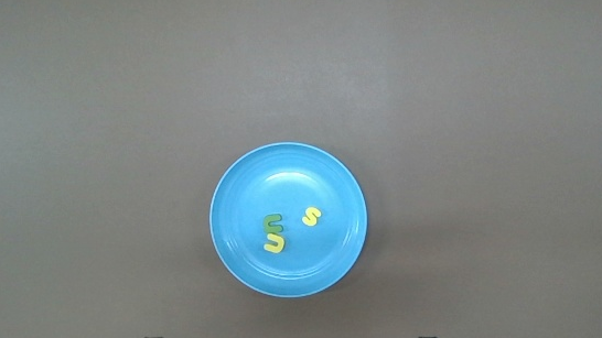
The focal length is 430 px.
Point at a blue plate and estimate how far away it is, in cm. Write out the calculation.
Pixel: (276, 191)
Endpoints: (210, 219), (366, 219)
Apparent size = 366 - 210 = 156 px
Physical size ~ 19.7 cm
Depth = focal length * physical size / apparent size = 430 * 19.7 / 156 = 54.3 cm
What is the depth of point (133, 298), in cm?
57.8
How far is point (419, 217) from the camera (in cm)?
55.8
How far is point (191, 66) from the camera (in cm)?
54.9
